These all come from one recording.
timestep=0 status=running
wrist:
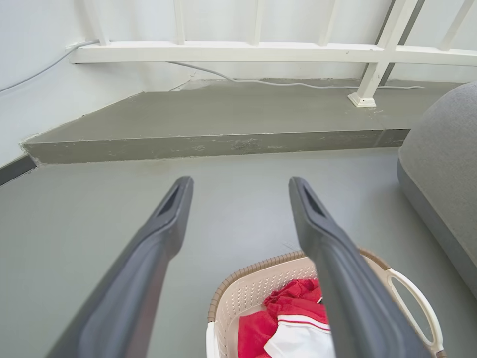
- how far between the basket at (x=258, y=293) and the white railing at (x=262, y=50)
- Just about 21.8 inches.
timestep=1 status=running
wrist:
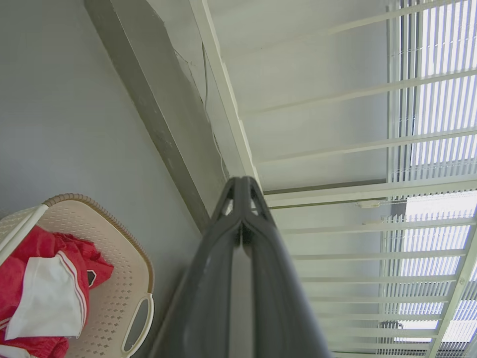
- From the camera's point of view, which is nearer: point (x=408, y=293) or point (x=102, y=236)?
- Closer: point (x=102, y=236)
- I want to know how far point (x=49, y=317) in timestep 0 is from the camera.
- About 15.6 inches from the camera.
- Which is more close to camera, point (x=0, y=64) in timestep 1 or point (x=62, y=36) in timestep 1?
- Point (x=0, y=64) in timestep 1 is the nearer one.
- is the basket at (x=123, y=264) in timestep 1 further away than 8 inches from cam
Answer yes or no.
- yes
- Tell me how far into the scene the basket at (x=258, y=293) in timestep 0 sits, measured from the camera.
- That's 15.8 inches.
